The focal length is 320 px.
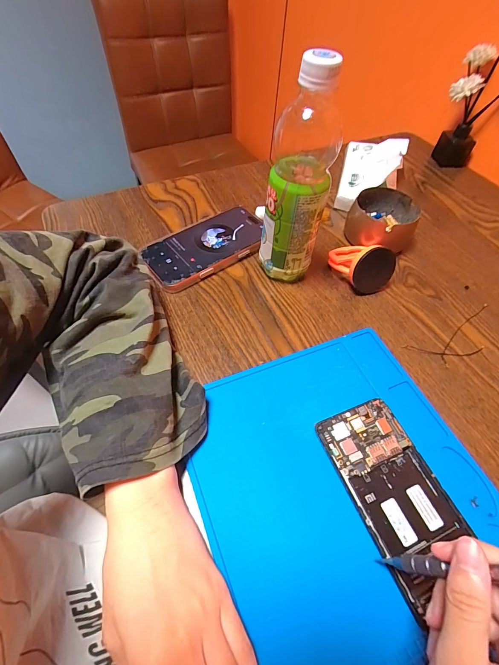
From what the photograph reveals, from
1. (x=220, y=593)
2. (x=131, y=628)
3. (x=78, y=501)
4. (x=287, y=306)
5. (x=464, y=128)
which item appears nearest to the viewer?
(x=131, y=628)

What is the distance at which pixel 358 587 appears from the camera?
227mm

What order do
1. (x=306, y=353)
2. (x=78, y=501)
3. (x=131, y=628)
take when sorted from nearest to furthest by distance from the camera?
(x=131, y=628), (x=306, y=353), (x=78, y=501)

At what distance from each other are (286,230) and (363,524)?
269 millimetres

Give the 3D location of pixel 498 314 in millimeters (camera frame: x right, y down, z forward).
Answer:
(295, -21, 384)

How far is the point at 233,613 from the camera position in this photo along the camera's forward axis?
0.20m

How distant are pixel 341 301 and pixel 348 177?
0.23 m

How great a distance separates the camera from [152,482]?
222 mm

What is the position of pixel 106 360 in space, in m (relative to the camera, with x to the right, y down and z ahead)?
(-0.114, 0.022, 0.258)

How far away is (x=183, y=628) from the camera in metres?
0.18

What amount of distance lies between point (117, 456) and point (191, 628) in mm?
107

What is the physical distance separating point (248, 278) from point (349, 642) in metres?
0.33

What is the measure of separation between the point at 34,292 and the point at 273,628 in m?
0.29

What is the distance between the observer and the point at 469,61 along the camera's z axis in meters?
0.50

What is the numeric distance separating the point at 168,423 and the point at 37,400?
3.001ft

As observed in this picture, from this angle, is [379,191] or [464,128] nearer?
[379,191]

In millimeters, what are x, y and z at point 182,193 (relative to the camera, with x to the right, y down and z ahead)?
(-101, -211, 491)

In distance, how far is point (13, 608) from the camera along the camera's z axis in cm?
25.1

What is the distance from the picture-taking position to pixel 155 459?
225 mm

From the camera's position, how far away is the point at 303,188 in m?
0.30

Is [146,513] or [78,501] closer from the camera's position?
[146,513]

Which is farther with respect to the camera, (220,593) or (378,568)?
(378,568)

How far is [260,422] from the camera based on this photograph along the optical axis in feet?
0.95
